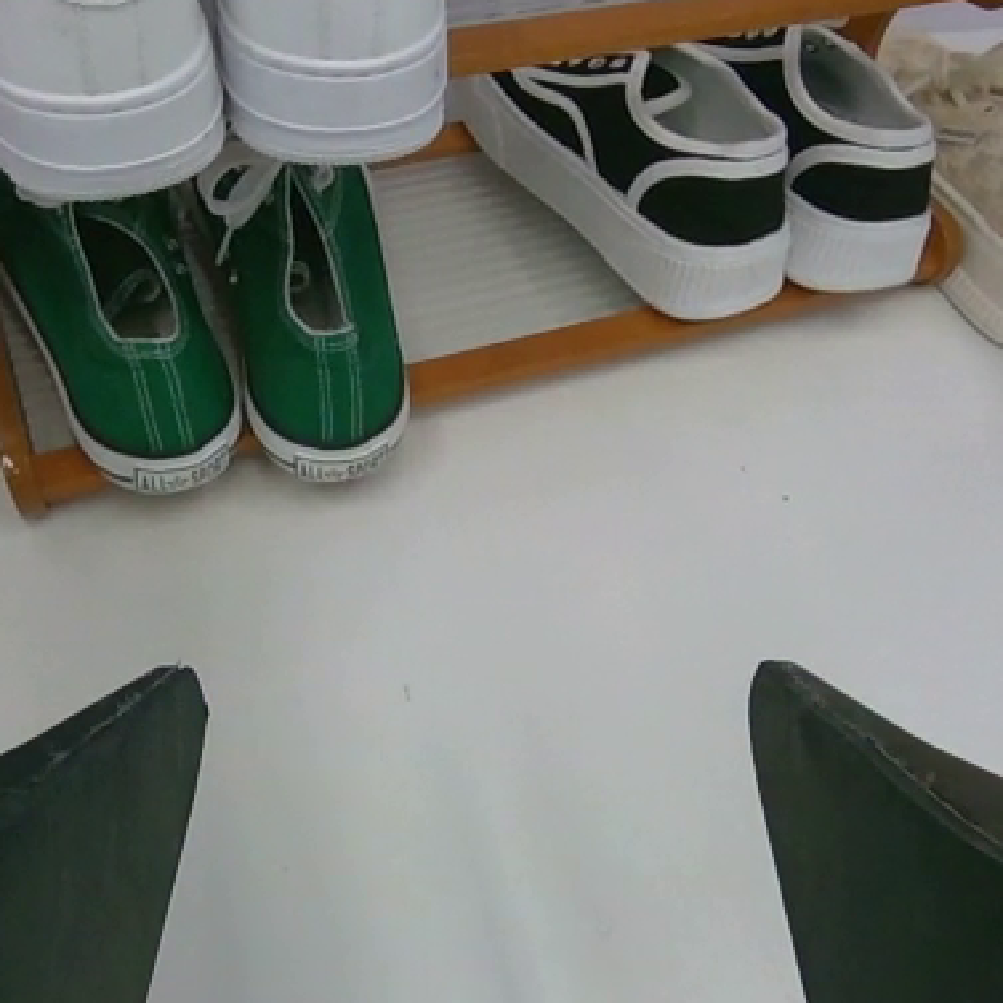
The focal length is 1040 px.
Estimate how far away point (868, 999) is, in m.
0.10
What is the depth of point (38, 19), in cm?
27.3
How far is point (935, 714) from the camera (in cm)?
42.8
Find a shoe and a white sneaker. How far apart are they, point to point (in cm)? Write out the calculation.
Shoe: pixel (655, 155), depth ≈ 46.9 cm
White sneaker: pixel (331, 11), depth ≈ 29.8 cm
Gap in the image plane ≈ 12.7 cm
Depth gap = 46.9 - 29.8 = 17.1 cm
Distance = √(gap in the image plane² + depth gap²) = √(12.7² + 17.1²) = 21.3 cm
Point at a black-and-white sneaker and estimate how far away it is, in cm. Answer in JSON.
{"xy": [863, 150], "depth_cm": 47.1}
